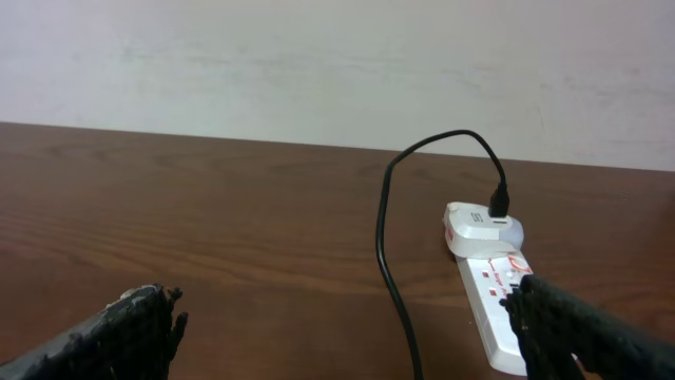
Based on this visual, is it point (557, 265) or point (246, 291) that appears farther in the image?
point (557, 265)

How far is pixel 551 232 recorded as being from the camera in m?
0.423

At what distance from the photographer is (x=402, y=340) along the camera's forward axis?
28.7 cm

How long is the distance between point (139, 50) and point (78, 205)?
294 mm

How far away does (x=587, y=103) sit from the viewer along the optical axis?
55.9cm

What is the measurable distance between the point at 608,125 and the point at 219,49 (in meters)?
0.667

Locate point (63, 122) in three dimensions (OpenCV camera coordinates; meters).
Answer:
(-0.535, -0.130, 0.670)

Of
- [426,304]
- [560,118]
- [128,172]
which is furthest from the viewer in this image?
[560,118]

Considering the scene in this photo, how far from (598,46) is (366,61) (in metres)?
0.353

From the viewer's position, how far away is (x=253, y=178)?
1.715ft

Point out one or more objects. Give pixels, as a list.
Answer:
- cable (381, 252)

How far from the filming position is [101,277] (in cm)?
34.1

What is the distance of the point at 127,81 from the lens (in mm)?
617

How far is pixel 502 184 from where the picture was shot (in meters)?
0.340

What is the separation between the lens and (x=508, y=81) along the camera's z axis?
0.555 meters

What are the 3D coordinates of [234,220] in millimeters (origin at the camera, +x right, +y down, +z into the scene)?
(-125, 40, 431)

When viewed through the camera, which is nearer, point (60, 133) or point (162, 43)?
point (162, 43)

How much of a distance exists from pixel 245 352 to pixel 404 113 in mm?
460
